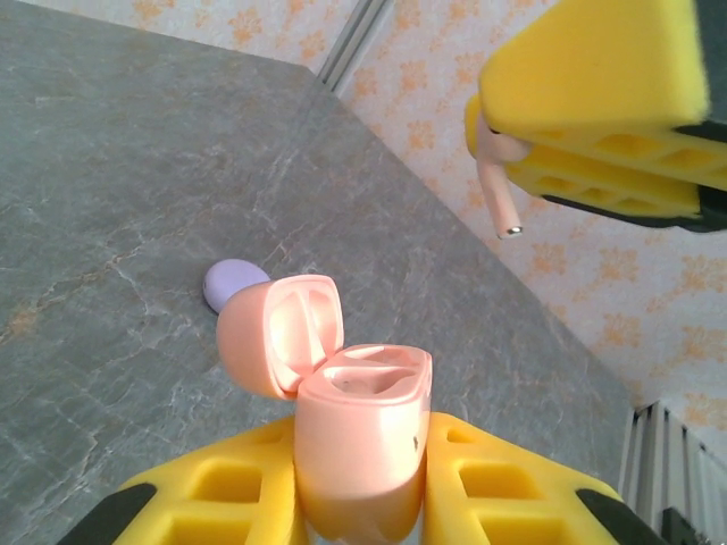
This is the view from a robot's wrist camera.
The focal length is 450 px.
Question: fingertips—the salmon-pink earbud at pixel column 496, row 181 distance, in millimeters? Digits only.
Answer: 67

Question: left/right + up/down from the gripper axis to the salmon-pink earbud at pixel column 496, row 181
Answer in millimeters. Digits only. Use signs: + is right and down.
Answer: [32, -45]

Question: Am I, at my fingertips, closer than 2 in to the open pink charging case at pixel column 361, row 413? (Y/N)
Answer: Y

